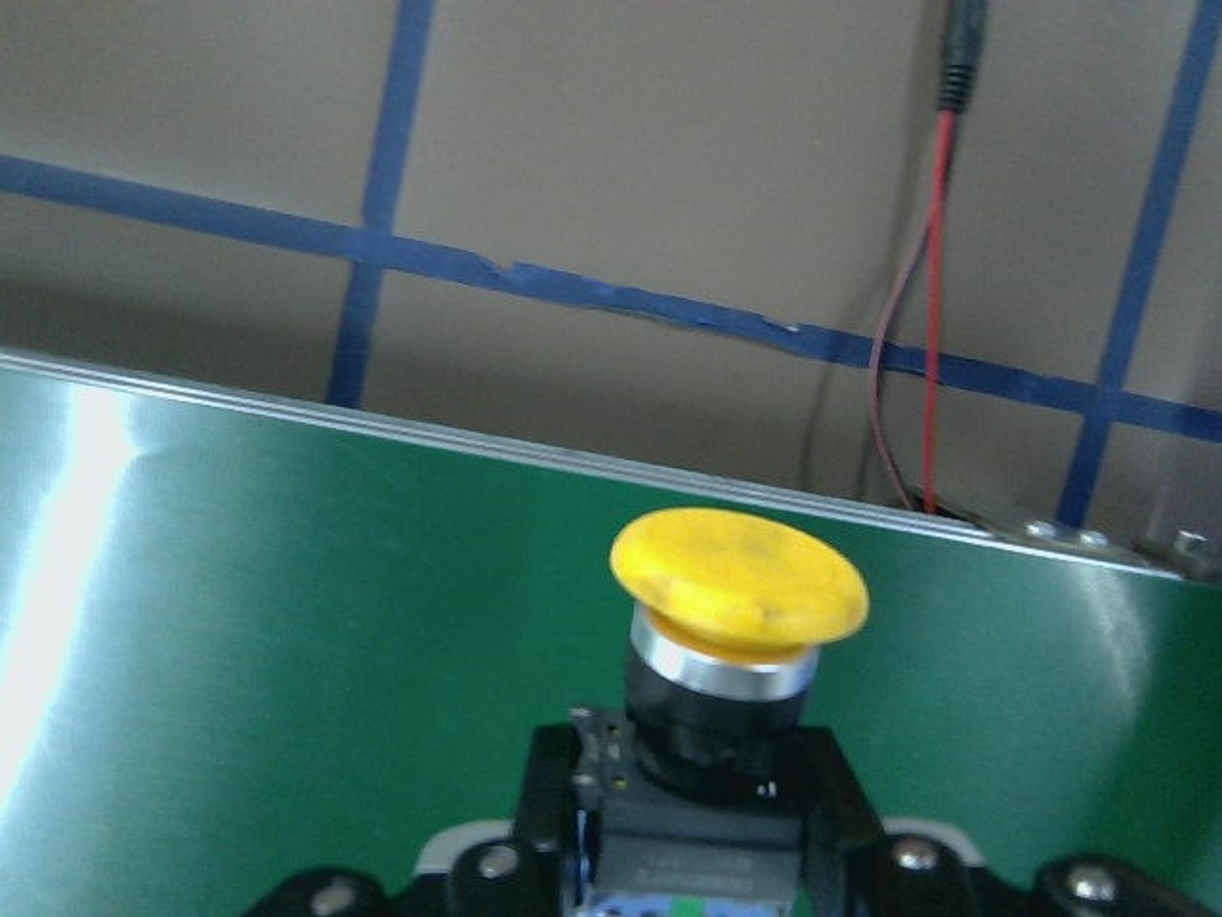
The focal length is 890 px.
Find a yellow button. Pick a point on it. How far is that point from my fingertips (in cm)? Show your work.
Where the fingertips would meet: at (680, 778), depth ≈ 16.0 cm
Yellow button: at (739, 581), depth ≈ 14.2 cm
Ahead = object depth − fingertip depth = 14.2 − 16.0 = -1.8 cm
Right of the fingertips ≈ 0.8 cm
Down from the fingertips ≈ -3.8 cm
Distance = √(ahead² + right² + down²) = √((-1.8)² + 0.8² + (-3.8)²) = 4.3 cm
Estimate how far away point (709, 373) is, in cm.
27.6
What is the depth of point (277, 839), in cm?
21.3
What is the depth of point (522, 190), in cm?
26.4
